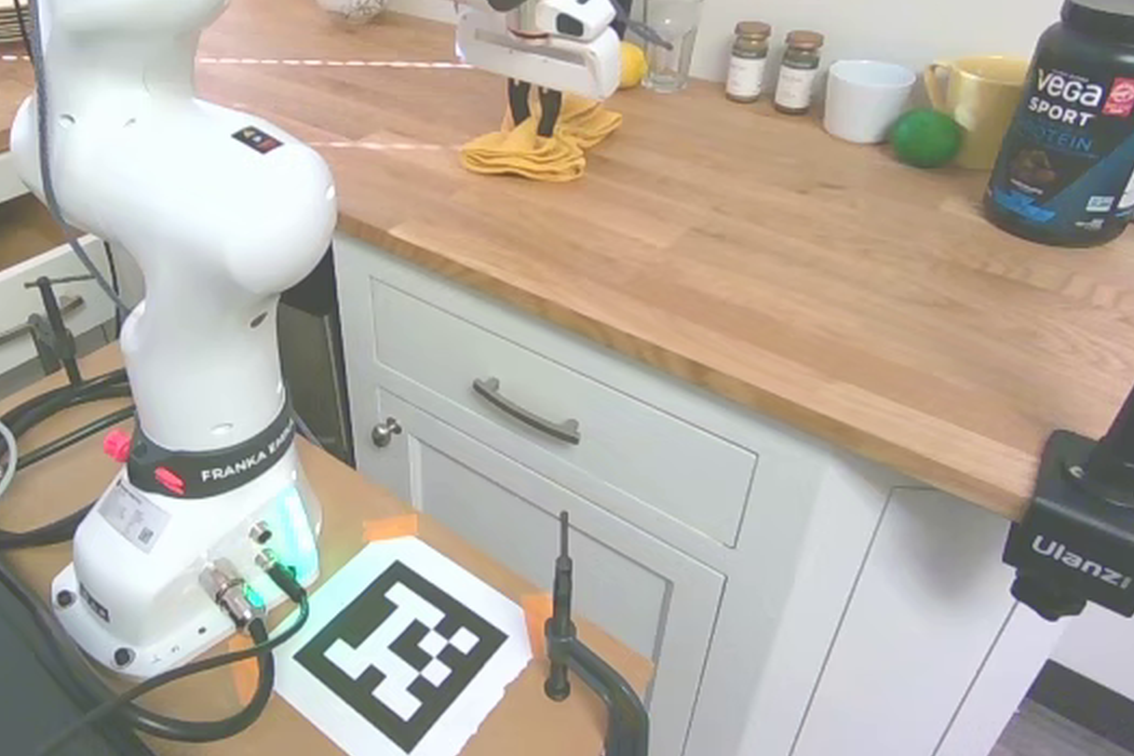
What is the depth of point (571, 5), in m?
0.90
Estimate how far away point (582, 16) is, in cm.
89.1
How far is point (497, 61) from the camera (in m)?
1.00
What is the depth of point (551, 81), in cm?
97.2
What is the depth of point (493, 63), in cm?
100.6
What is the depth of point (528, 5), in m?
0.90
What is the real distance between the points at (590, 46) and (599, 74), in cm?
3.4
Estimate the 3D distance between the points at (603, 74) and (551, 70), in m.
0.07
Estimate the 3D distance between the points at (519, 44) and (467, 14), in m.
0.07
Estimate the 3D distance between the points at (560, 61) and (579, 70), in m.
0.03
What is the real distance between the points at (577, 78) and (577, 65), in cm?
1.6
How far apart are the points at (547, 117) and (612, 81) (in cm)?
10.3
